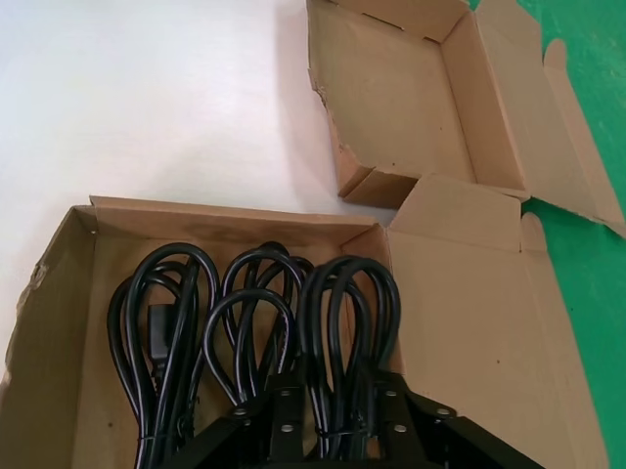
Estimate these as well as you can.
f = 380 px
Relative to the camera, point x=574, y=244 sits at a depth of 413mm.
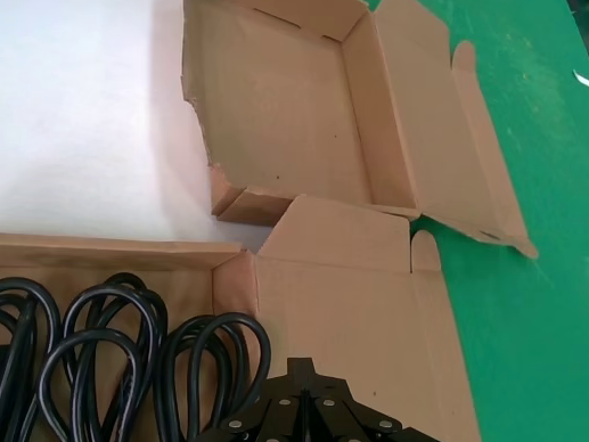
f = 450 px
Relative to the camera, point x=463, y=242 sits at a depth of 473mm.
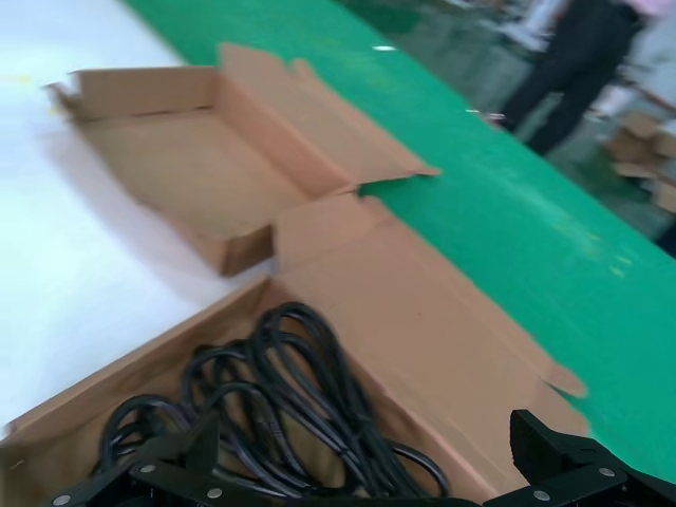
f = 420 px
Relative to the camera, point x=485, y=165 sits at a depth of 721mm.
